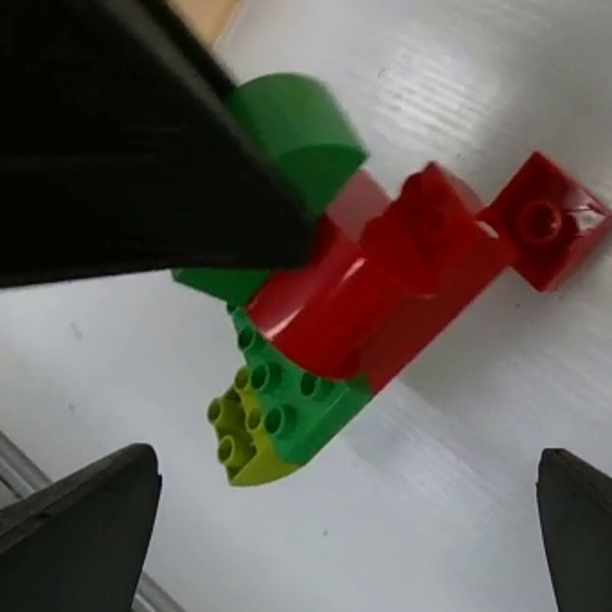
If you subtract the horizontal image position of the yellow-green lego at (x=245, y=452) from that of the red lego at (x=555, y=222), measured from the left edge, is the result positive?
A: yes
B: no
A
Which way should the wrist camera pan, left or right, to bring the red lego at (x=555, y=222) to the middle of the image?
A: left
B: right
B
